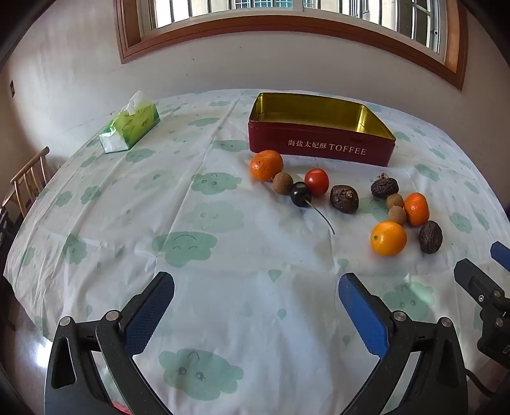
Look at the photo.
(1) Stitching this image onto the right end of a panorama, would the green tissue pack sit nearer the stitch line than the far edge?
Options: no | yes
Solution: yes
(2) Were the dark cherry located at x=300, y=194 and the green tissue pack swapped, would the camera then see the green tissue pack to the right or left of the dark cherry located at x=300, y=194?
Options: right | left
Solution: right
(3) Which would be harder to squeeze onto a nearly full shelf, the dark cherry located at x=300, y=194 or the green tissue pack?
Options: the dark cherry | the green tissue pack
Solution: the green tissue pack
(4) Would someone be mistaken to describe the dark cherry located at x=300, y=194 as bigger than the green tissue pack?
Options: no | yes
Solution: yes
